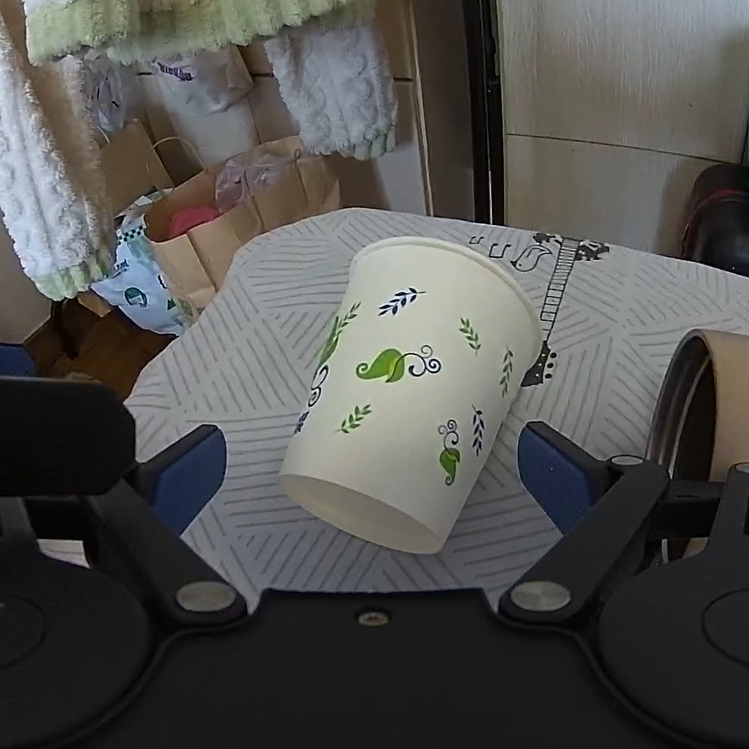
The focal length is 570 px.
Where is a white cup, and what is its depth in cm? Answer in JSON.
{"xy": [433, 339], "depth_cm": 15.8}
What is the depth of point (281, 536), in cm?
17.9
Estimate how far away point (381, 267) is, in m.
0.179
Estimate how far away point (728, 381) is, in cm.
11.3
